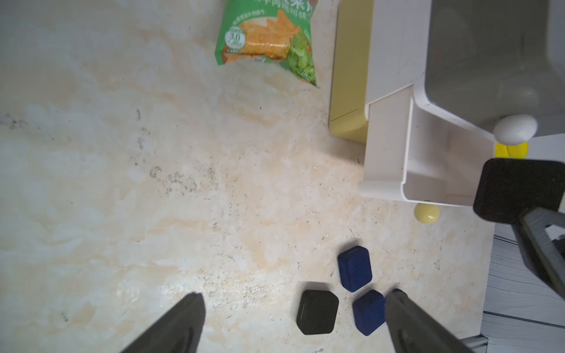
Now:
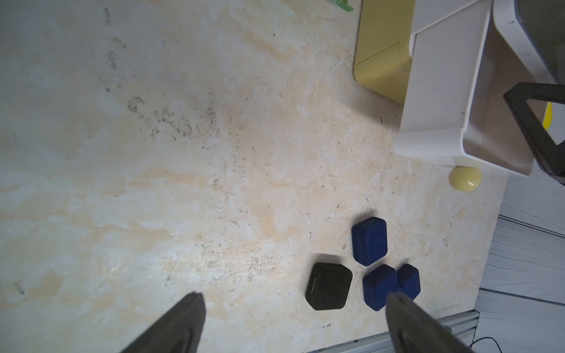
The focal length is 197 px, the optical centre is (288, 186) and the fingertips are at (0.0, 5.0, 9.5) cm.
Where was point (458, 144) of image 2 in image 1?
[399, 193]
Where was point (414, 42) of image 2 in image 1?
[368, 110]
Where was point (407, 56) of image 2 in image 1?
[365, 119]
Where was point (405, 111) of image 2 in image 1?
[365, 163]
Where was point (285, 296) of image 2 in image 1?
[277, 321]
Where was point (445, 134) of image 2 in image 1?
[391, 185]
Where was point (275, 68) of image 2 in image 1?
[262, 132]
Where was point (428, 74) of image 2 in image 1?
[379, 136]
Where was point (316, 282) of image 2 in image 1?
[305, 308]
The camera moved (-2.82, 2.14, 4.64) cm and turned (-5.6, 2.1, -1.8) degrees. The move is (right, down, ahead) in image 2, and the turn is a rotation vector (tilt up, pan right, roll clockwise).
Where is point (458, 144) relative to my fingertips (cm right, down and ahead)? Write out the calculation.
Match in image 1: (399, 193)
Lens distortion: small
Without the rotation = (399, 193) rotated by (5.6, -2.1, 1.8) degrees = (390, 177)
Parallax in x = 390 − 458 = -68 px
Pixels from centre = 390 − 288 = 102 px
Depth = (focal length × move right − pixels from centre × move ahead) / parallax = (197 × (-2.82) − 102 × 4.64) / (-68) = (-555.54 − 473.28) / (-68) = -1028.82 / (-68) = 15.1 cm
Right of the camera ≈ 12.9 cm
Down from the camera ≈ -3.1 cm
From the fingertips = (right, down, depth) − fingertips = (12.9, -3.1, 15.1) − (0.0, 5.0, 9.5) = (12.9, -8.1, 5.6) cm
Would the fingertips close on that exact spot? no
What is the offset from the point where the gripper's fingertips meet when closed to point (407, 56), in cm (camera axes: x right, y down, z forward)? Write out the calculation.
Match in image 1: (365, 119)
Lens distortion: small
Without the rotation = (365, 119) rotated by (5.6, -2.1, 1.8) degrees = (362, 100)
Parallax in x = 362 − 407 = -45 px
Pixels from centre = 362 − 288 = 74 px
Depth = (focal length × move right − pixels from centre × move ahead) / parallax = (197 × (-2.82) − 74 × 4.64) / (-45) = (-555.54 − 343.36) / (-45) = -898.9 / (-45) = 20.0 cm
Right of the camera ≈ 12.0 cm
Down from the camera ≈ -12.4 cm
From the fingertips = (right, down, depth) − fingertips = (12.0, -12.4, 20.0) − (0.0, 5.0, 9.5) = (12.0, -17.4, 10.5) cm
Would the fingertips close on that exact spot? no
